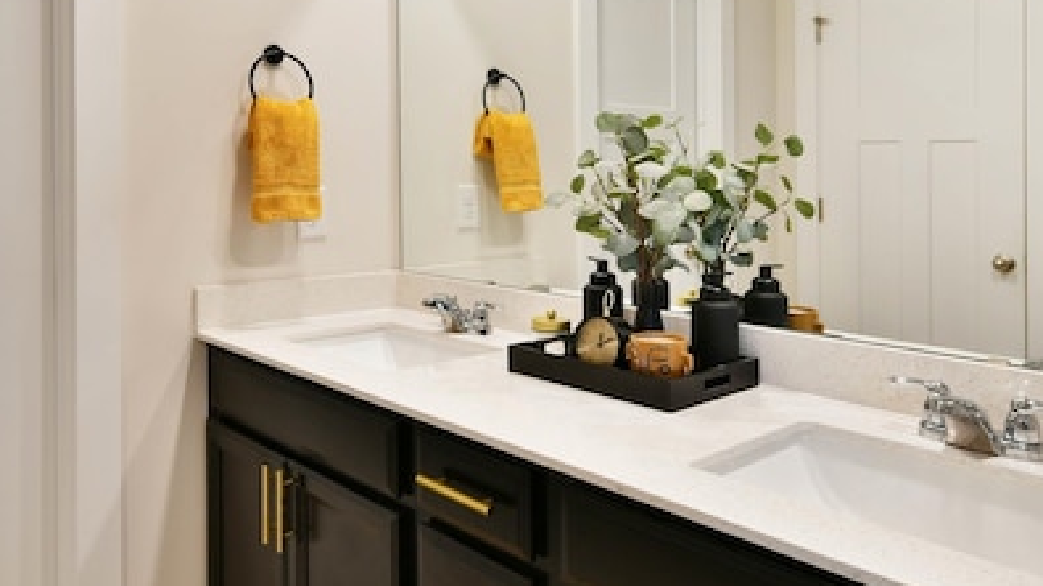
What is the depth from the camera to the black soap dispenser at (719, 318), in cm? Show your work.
Opposite edges: (715, 267), (714, 366)
Real span across the view ≈ 17.4 cm
Apparent span = √((715 − 714)² + (366 − 267)²) = 99 px
Focal length ≈ 870 px
Distance from the camera = focal length × real span / apparent span = 870 × 17.4 / 99 = 152.9 cm
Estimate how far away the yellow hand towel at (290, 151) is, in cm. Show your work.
Opposite edges: (283, 97), (287, 222)
Real span across the view ≈ 29.5 cm
Apparent span = √((287 − 283)² + (222 − 97)²) = 125 px
Distance from the camera = focal length × real span / apparent span = 870 × 29.5 / 125 = 205.3 cm
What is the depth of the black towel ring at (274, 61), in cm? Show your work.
Opposite edges: (247, 78), (314, 78)
Real span across the view ≈ 16.4 cm
Apparent span = 314 − 247 = 67 px
Distance from the camera = focal length × real span / apparent span = 870 × 16.4 / 67 = 213.0 cm
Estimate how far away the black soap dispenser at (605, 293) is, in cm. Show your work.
Opposite edges: (602, 258), (602, 317)
Real span across the view ≈ 11.6 cm
Apparent span = 317 − 258 = 59 px
Distance from the camera = focal length × real span / apparent span = 870 × 11.6 / 59 = 171.1 cm
